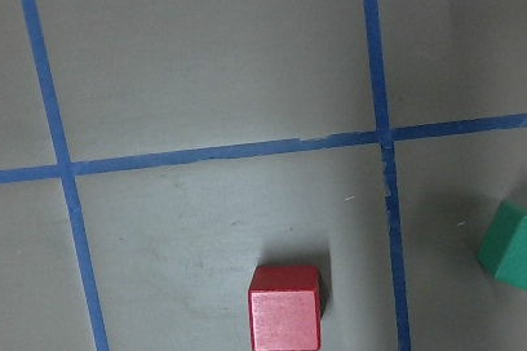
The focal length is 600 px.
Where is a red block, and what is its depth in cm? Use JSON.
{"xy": [284, 297], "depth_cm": 41.3}
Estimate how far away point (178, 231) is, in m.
0.456
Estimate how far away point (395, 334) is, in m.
0.476
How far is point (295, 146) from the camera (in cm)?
44.1
